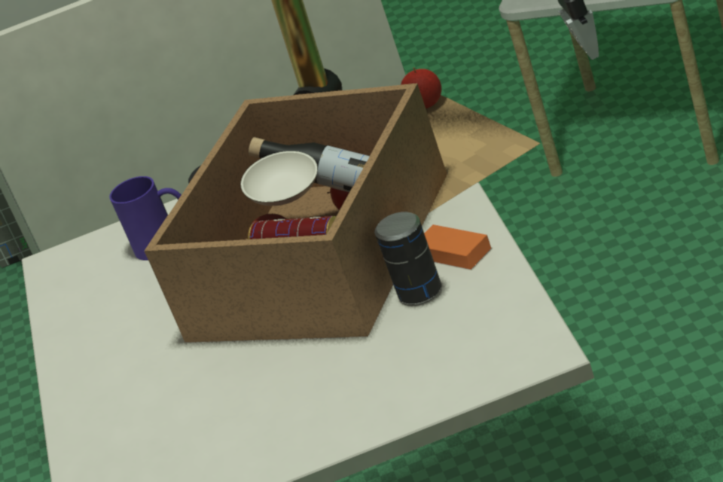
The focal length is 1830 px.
Operator: Could you work out the distance between the can at pixel (408, 257) and the box at pixel (456, 246)? Give it in cm. A rough figure will do.
Robot: Around 12 cm
Operator: Looking at this photo, what's the depth of the mug at pixel (140, 211)? Give it in cm. A rough figure will do.
Robot: Around 289 cm
Operator: How far into the scene is the can at pixel (408, 257), counting from the camera? Give it in cm. A rough figure will do.
Robot: Around 256 cm
Operator: distance camera the bowl at pixel (279, 178)
Give it in cm. A rough figure will do.
Robot: Around 276 cm
Operator: Need depth of point (303, 311) from the camera. Give it in cm. A rough figure will do.
Robot: Around 259 cm
Operator: the depth at point (317, 205)? Give it in cm. A rough figure will do.
Robot: Around 291 cm
Operator: What's the z-distance of point (507, 414) from the camera? Give it in cm. A rough figure will do.
Robot: Around 370 cm
Operator: Tell me whether point (405, 232) is closer to the camera than point (116, 236). Reply YES or NO.
Robot: YES
